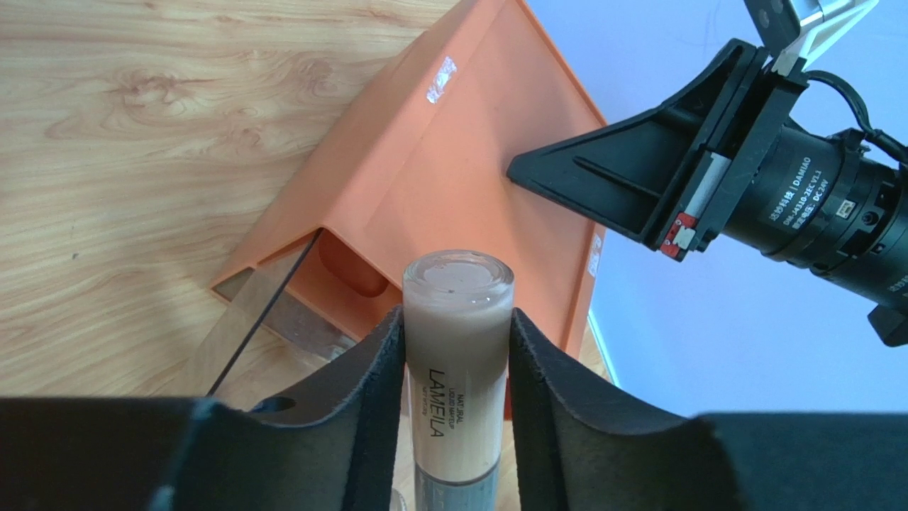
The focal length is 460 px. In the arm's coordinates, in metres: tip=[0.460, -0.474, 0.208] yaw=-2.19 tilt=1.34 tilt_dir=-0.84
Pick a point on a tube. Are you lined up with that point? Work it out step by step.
Tube: pixel (458, 281)
Where the gripper would land if it went straight down: (248, 373)
Gap right in the image: about -0.016 m, ignoring height (the point only appears right of the landing spot because of the viewpoint)
Gap up in the image: about 0.005 m
Image right, in the arm's axes = (cos(yaw), sin(yaw)) = (cos(-2.19), sin(-2.19)) = (-0.580, -0.814)
Image up, in the arm's axes = (-sin(yaw), cos(yaw)) = (0.814, -0.580)
Move = gap right * image right + gap up * image up = -0.016 * (-0.580, -0.814) + 0.005 * (0.814, -0.580) = (0.013, 0.010) m
Goal = tip + move = (0.460, -0.474) + (0.013, 0.010) = (0.473, -0.464) m
Distance to move = sqrt(0.013^2 + 0.010^2) = 0.016 m
Lined up (within 0.02 m)? 0.016 < 0.02, so yes
